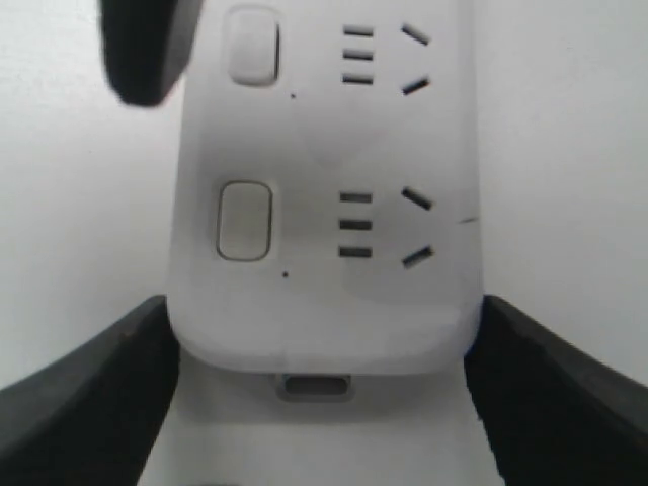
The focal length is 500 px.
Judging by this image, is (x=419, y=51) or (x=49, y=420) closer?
(x=49, y=420)

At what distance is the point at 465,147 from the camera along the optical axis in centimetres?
11.8

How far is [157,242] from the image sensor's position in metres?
0.132

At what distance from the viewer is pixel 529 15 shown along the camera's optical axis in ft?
0.534

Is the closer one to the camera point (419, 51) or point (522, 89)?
point (419, 51)

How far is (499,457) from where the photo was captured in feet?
0.222

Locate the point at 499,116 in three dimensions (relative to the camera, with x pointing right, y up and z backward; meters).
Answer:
(0.054, 0.032, -0.153)

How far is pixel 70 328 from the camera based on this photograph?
12.6 centimetres

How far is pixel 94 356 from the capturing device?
3.34 inches

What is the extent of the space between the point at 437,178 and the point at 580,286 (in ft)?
0.207

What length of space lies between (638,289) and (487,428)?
0.101m

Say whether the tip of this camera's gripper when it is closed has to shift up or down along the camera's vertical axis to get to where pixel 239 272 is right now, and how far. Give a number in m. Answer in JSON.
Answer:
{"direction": "up", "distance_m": 0.021}

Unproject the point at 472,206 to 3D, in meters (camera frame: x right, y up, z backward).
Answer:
(0.035, 0.003, -0.115)

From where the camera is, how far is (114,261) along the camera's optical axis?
130 millimetres

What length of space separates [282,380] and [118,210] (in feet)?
0.204

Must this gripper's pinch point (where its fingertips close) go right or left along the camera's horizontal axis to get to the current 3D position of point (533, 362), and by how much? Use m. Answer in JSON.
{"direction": "right", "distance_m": 0.037}

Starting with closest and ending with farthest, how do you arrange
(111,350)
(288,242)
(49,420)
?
(49,420) → (111,350) → (288,242)

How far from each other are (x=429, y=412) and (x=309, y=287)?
3.5 centimetres

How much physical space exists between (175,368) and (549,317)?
0.106 meters

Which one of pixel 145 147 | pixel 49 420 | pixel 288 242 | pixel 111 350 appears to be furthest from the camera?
pixel 145 147

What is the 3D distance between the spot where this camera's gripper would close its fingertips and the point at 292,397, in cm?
1.6

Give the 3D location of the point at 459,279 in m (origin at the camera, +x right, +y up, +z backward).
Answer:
(0.030, -0.013, -0.110)

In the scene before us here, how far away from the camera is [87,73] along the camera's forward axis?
0.461 feet

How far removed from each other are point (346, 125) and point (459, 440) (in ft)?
0.226

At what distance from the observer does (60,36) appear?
0.142 meters

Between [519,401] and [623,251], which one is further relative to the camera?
[623,251]

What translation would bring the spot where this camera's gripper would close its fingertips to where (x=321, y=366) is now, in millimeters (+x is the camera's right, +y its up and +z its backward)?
(-2, 2, 17)
